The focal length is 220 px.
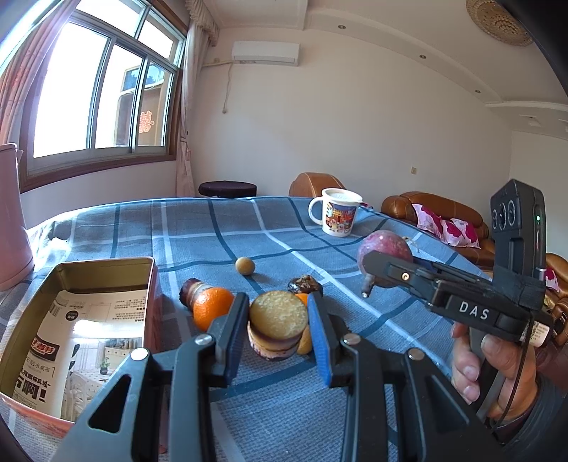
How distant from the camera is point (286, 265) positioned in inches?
13.49

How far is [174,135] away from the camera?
1.96 m

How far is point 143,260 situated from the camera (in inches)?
8.57

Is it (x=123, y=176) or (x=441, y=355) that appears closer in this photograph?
(x=441, y=355)

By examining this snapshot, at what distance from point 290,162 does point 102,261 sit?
8.062 feet

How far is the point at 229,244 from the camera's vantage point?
15.58 inches

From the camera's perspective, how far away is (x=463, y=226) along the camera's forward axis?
6.755 ft

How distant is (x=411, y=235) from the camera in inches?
17.14

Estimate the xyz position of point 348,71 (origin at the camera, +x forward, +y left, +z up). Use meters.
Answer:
(1.949, -0.874, 2.106)

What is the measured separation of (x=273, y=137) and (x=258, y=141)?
188 mm

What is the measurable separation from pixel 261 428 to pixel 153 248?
326 millimetres

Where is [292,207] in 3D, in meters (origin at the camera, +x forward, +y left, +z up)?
(0.543, -0.037, 0.090)

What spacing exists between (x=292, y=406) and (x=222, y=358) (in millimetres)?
103

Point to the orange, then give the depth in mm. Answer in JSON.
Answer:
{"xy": [209, 307], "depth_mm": 177}

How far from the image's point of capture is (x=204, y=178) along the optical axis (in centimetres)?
248.8

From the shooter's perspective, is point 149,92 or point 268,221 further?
point 149,92

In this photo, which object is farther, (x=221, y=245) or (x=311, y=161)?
(x=311, y=161)

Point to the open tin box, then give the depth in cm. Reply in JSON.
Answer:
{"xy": [107, 284], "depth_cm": 20.7}

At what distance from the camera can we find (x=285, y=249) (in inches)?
15.69
